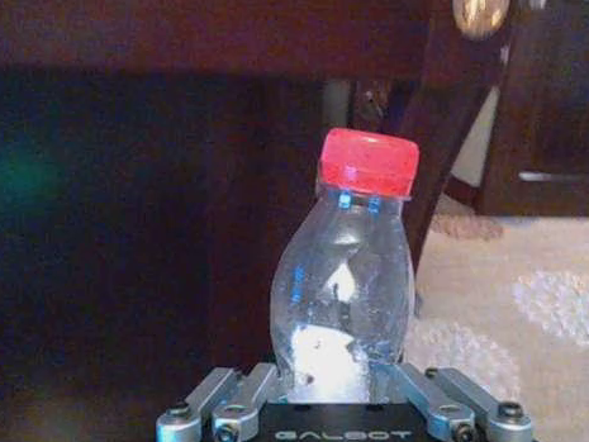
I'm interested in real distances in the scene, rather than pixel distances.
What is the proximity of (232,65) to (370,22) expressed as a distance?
0.313 feet

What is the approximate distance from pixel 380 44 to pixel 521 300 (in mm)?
1224

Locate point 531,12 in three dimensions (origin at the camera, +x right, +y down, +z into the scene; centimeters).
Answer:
(80.2, -70.6, 169.1)

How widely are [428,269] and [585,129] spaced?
36.05 inches

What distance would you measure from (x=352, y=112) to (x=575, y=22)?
1.13 m

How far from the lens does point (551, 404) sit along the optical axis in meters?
1.00

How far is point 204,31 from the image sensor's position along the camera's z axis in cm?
30.7

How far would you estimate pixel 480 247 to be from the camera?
5.429 ft

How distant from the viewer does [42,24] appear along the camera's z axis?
28.4 cm

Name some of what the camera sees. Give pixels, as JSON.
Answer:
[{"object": "clear plastic bottle", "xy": [343, 283]}]

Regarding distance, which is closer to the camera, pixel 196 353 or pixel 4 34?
pixel 4 34

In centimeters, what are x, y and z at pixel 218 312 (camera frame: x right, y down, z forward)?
(-13.1, 15.8, 85.4)

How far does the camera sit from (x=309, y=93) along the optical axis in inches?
31.39

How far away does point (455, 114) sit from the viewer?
0.39 meters

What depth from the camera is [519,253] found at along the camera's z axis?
1.63 m

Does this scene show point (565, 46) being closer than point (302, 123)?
No

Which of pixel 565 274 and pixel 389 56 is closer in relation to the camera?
pixel 389 56

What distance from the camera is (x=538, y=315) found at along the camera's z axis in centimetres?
130.2
